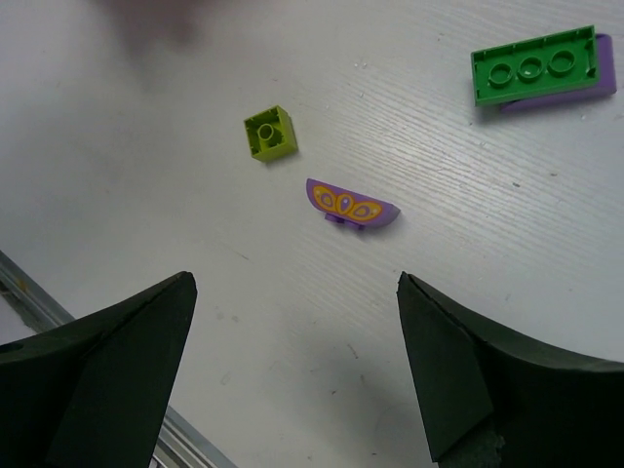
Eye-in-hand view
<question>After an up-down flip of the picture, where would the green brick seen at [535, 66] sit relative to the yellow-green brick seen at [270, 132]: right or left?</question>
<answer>right</answer>
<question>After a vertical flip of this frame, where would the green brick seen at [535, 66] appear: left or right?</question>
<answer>right</answer>
